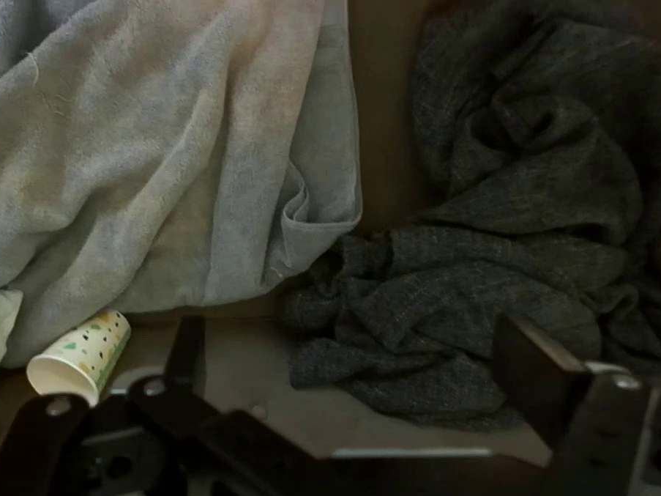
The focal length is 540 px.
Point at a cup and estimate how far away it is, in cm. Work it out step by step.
Pixel: (90, 352)
Edges: (54, 341), (112, 369)
Span in the image = √((112 − 54)² + (369 − 341)²) = 64 px
Actual span ≈ 7.3 cm
Distance from the camera = focal length × actual span / span in the image = 540 × 7.3 / 64 = 61.6 cm
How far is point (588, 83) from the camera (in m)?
0.592
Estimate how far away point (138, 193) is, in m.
0.593
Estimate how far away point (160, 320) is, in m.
0.734
